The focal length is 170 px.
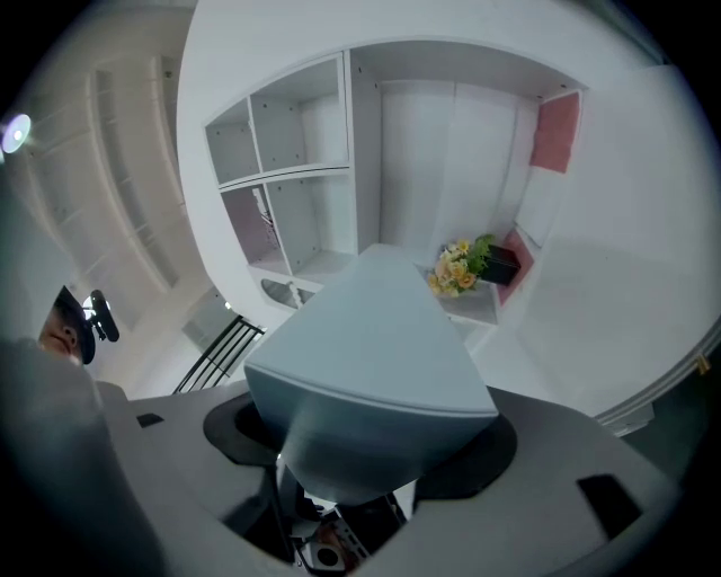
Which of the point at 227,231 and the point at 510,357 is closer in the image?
the point at 510,357

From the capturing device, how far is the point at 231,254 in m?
1.320

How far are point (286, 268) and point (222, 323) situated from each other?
4582 millimetres

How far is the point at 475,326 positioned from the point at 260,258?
1133 mm

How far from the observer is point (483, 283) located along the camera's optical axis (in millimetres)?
641

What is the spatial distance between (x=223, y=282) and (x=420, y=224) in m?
2.361

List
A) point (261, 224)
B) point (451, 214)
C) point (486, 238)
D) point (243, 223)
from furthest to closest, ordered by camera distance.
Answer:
point (261, 224) → point (243, 223) → point (451, 214) → point (486, 238)

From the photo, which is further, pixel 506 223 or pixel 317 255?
pixel 317 255

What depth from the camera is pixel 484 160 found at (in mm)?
390

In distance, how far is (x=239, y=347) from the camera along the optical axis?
2.256 meters

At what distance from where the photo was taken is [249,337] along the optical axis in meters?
2.361

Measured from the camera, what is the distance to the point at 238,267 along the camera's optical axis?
141.9 cm

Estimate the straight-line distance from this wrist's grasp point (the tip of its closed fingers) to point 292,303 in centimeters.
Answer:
88.1

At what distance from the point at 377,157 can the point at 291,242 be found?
0.465m

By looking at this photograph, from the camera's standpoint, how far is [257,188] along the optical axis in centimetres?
50.0

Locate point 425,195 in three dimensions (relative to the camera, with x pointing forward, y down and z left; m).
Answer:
(0.547, -0.340, -0.236)

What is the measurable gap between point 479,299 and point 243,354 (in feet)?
9.448

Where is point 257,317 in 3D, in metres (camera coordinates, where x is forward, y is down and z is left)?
(2.122, 0.375, 1.402)

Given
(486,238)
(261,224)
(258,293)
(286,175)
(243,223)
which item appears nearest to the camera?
(486,238)

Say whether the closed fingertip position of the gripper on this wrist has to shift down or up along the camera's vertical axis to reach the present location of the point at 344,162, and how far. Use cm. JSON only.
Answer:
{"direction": "up", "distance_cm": 36.9}

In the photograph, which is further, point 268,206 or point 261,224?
point 261,224

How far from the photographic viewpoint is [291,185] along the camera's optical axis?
57.4 cm

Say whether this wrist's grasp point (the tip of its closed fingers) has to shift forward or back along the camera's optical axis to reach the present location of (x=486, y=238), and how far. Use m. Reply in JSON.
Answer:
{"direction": "forward", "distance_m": 0.251}

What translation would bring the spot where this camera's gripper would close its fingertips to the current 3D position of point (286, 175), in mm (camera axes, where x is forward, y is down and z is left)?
(325, -396, 211)

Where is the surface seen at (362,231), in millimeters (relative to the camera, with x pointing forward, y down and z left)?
(519, -183, -8)

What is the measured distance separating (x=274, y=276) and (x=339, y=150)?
0.621m

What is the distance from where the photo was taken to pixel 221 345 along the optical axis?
2.319 metres
